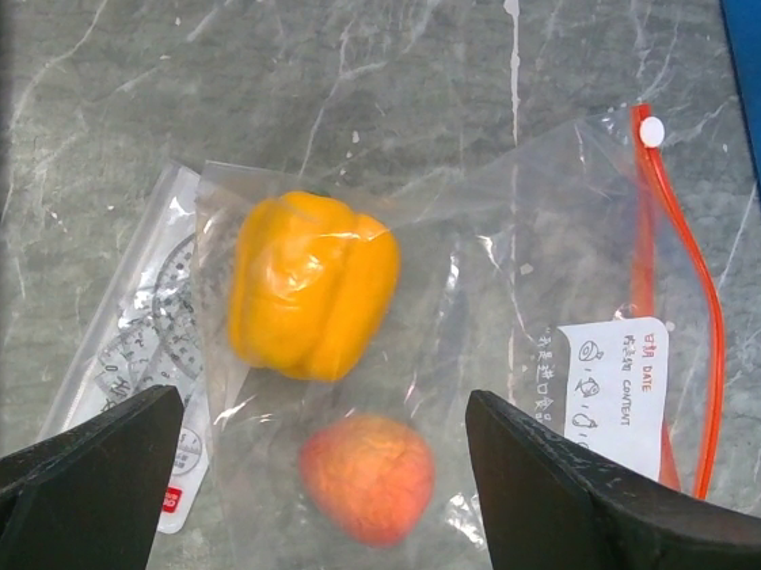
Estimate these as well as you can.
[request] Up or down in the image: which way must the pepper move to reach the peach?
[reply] down
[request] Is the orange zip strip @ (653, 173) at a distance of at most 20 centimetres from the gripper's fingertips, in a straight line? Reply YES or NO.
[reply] NO
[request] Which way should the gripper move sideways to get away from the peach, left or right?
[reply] left
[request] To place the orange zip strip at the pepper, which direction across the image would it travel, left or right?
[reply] left
